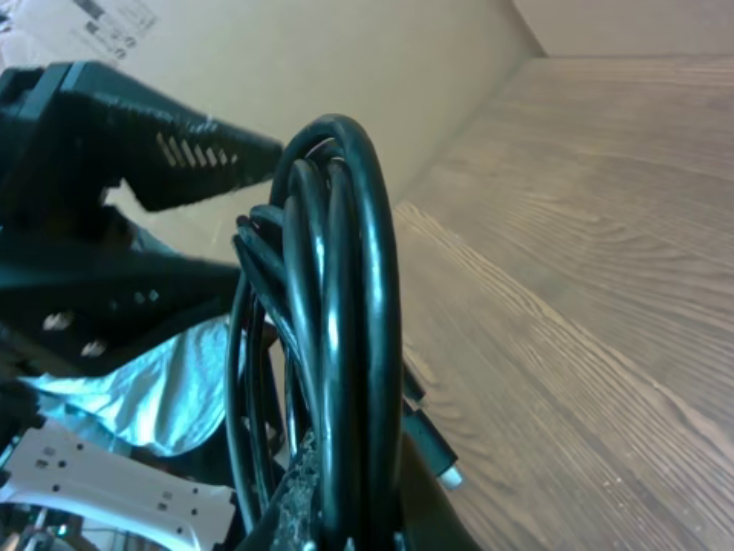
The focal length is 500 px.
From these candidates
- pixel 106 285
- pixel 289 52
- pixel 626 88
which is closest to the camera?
pixel 106 285

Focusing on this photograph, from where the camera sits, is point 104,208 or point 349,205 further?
point 104,208

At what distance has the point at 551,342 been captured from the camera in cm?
54.0

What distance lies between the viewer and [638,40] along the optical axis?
2.282 feet

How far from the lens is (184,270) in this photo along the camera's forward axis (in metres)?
0.152

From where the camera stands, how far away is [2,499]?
37.6 cm

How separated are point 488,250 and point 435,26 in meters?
0.482

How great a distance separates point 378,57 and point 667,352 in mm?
720

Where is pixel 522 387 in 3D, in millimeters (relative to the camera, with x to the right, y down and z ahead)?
(168, 122, 532)

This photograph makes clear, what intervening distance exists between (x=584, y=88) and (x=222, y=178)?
749mm

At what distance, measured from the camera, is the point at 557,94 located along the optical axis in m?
0.826

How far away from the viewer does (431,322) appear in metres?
0.713

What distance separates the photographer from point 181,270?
15.1cm

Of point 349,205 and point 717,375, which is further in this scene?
point 717,375

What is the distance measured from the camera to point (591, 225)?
0.595 metres

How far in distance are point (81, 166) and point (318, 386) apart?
0.159 meters

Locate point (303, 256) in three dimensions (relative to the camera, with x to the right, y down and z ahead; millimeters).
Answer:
(-11, -3, 84)

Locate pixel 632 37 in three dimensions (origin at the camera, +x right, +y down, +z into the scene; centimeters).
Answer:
(38.6, -34.6, 70.4)

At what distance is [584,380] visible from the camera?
0.483 meters

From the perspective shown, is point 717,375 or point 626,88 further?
point 626,88

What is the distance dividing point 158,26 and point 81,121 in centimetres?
75.0

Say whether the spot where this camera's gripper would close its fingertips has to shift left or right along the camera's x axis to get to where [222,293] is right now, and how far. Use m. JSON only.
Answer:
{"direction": "left", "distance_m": 0.049}

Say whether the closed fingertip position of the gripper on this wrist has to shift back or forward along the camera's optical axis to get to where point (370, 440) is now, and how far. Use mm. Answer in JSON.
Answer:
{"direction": "back", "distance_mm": 24}

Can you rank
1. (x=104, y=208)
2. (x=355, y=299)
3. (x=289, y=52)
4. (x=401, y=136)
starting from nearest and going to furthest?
(x=355, y=299), (x=104, y=208), (x=289, y=52), (x=401, y=136)

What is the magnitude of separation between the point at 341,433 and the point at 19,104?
17.2cm

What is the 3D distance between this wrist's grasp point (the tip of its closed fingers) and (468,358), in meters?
0.539

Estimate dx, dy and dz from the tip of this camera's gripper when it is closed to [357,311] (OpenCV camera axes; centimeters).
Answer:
(-0.3, -2.9, -2.0)
